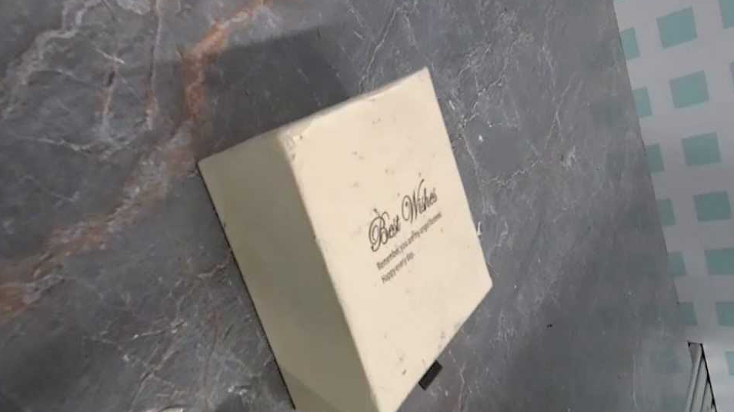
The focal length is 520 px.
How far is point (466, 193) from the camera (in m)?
0.259
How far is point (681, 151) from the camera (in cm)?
55.1
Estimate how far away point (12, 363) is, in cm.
11.1
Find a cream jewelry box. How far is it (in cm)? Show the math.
Pixel: (341, 200)
Endpoints: (312, 116), (417, 379)
Size in pixels = √((417 − 312)² + (379 − 116)²) = 283 px
Actual size ≈ 7.7 cm
Depth = focal length × actual size / size in pixels = 520 × 7.7 / 283 = 14.1 cm
